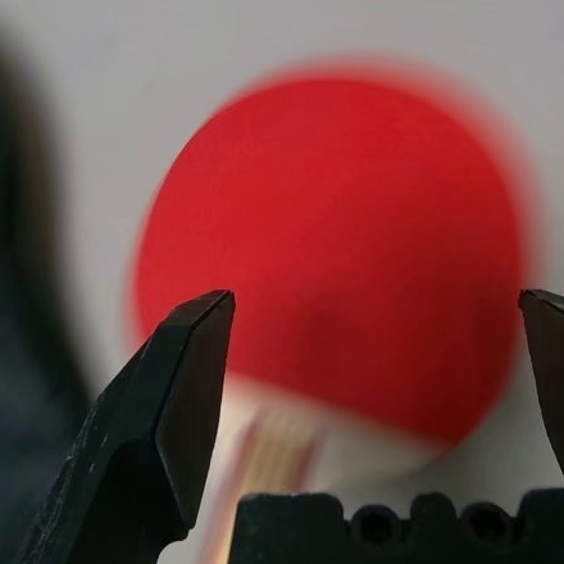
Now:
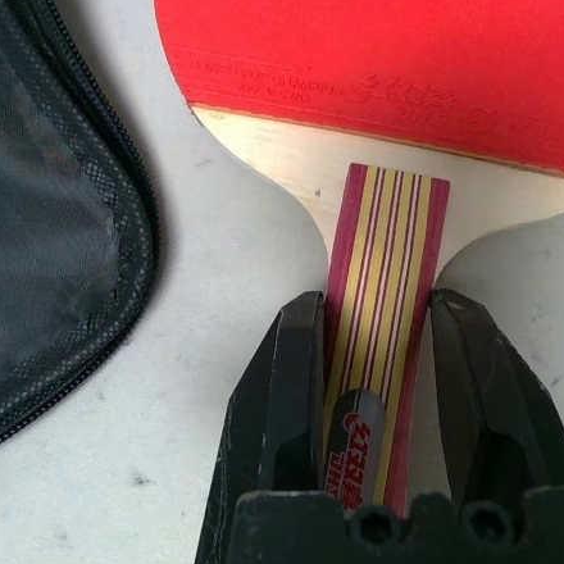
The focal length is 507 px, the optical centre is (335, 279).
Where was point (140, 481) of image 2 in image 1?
out of view
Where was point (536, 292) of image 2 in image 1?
hidden
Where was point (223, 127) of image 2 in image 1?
hidden
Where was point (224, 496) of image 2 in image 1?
on the gripper
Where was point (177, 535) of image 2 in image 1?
out of view
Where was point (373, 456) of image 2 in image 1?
out of view
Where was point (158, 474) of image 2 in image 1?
out of view
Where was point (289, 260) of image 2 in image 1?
hidden
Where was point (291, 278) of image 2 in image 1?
hidden
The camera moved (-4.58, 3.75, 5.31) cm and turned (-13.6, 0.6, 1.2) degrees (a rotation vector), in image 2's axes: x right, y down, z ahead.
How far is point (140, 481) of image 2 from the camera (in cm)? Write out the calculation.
Same point in image 1: out of view, so can't triangulate
Depth ≈ 12.7 cm
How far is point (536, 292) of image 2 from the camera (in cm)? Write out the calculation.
Same point in image 1: hidden, so can't triangulate
Depth ≈ 13.3 cm
